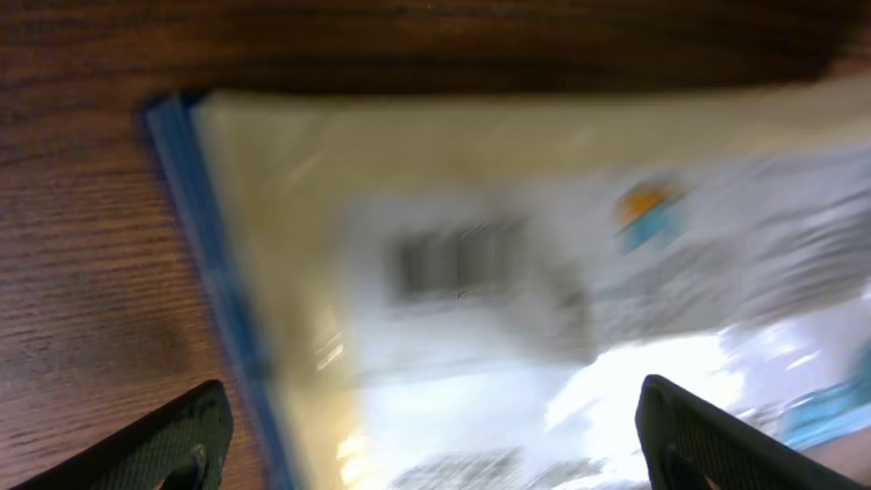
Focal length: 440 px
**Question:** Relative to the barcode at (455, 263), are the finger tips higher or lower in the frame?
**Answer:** lower

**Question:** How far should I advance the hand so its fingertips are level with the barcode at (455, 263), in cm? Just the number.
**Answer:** 3.6

